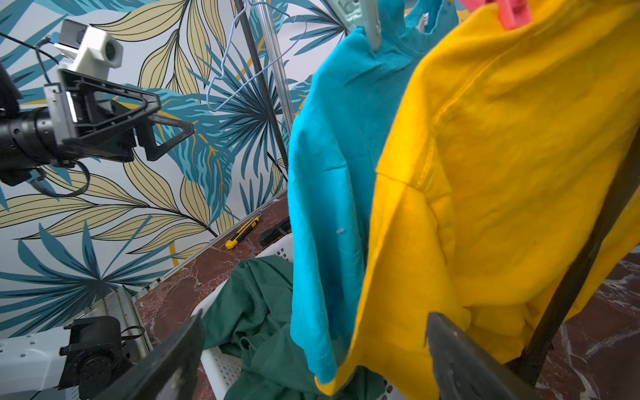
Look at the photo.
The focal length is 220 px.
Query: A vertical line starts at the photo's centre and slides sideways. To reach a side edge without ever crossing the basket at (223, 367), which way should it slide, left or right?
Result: right
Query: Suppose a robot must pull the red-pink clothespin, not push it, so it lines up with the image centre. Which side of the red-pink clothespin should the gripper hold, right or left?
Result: left
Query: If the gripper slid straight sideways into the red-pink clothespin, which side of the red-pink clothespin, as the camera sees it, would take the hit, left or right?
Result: left
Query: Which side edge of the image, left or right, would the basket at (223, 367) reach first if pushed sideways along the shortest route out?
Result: left
